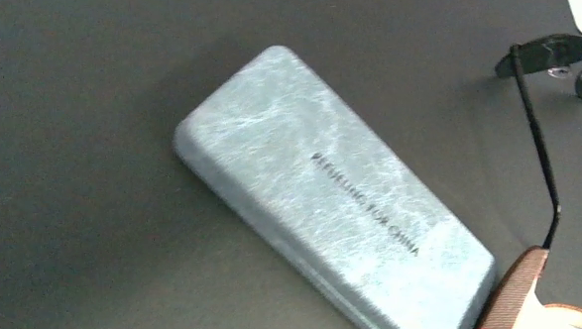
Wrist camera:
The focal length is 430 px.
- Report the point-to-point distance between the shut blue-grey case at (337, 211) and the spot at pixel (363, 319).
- Roughly 5.3 cm in a straight line.
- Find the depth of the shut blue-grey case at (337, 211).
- 18.5 cm.
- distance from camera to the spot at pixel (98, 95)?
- 19.7 cm or so.
